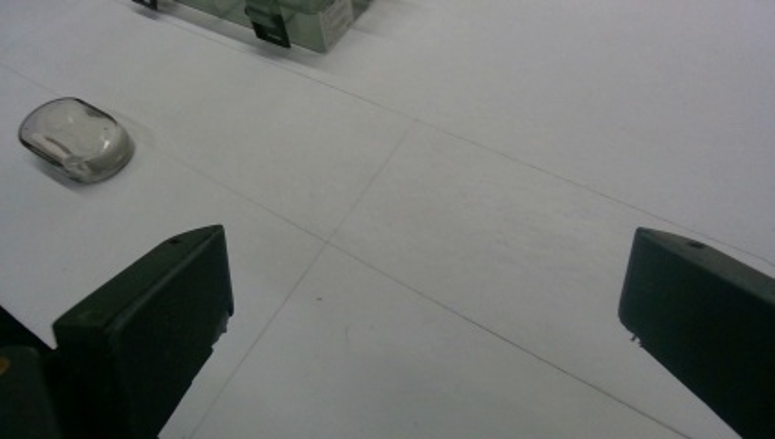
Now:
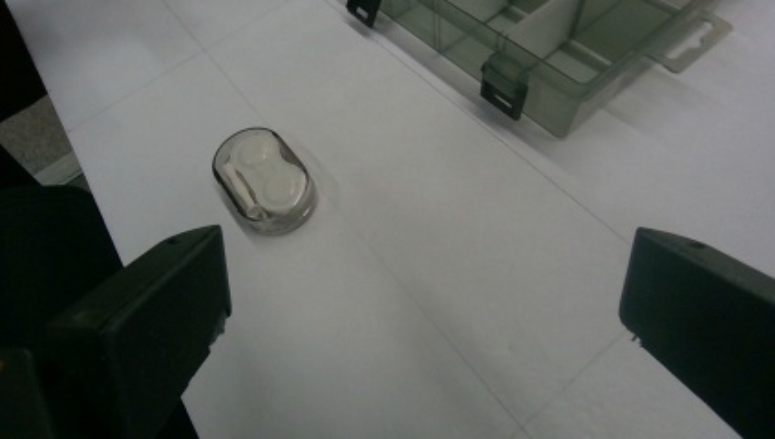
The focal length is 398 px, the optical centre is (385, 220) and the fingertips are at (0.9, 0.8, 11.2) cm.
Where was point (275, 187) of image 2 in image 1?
[87, 138]
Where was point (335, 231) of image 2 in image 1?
[155, 164]
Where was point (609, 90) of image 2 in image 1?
[345, 7]
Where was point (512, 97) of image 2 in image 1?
[275, 28]
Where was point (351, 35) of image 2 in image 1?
[141, 21]
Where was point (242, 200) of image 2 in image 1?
[56, 156]
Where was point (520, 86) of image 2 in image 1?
[274, 16]
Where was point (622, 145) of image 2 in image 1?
[367, 47]
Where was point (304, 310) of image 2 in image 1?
[138, 227]
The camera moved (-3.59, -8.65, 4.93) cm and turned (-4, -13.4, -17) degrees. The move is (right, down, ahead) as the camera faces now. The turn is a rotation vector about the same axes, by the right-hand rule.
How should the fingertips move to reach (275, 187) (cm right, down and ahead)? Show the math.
In image 1: (87, 138)
Lens distortion: small
Corrected for the turn = (87, 138) rotated by (4, 13.4, 17) degrees = (242, 58)
Shift in y = 58 - 187 = -129 px
Pixels from centre = 58 - 220 = -162 px
Depth = (focal length · move down - pixels from centre · move ahead) / shift = (398 · (-8.65) - (-162) · 4.93) / (-129) = (-3442.7 - (-798.66)) / (-129) = -2644.04 / (-129) = 20.5 cm
Right of the camera = (x - centre x) · depth / focal length = (275 - 385) · 20.5 / 398 = -5.7 cm
Down from the camera = (y - centre y) · depth / focal length = (187 - 220) · 20.5 / 398 = -1.7 cm
From the fingertips = (right, down, depth) - fingertips = (-5.7, -1.7, 20.5) - (0.9, 0.8, 11.2) = (-6.6, -2.5, 9.3) cm
Is that point where the fingertips would close? no
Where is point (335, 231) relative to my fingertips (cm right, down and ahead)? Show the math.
In image 1: (155, 164)
Lens distortion: small
Corrected for the turn = (155, 164) rotated by (4, 13.4, 17) degrees = (290, 95)
Shift in y = 95 - 231 = -136 px
Pixels from centre = 95 - 220 = -125 px
Depth = (focal length · move down - pixels from centre · move ahead) / shift = (398 · (-8.65) - (-125) · 4.93) / (-136) = (-3442.7 - (-616.25)) / (-136) = -2826.45 / (-136) = 20.8 cm
Right of the camera = (x - centre x) · depth / focal length = (335 - 385) · 20.8 / 398 = -2.6 cm
Down from the camera = (y - centre y) · depth / focal length = (231 - 220) · 20.8 / 398 = 0.6 cm
From the fingertips = (right, down, depth) - fingertips = (-2.6, 0.6, 20.8) - (0.9, 0.8, 11.2) = (-3.5, -0.2, 9.6) cm
Is that point where the fingertips would close? no
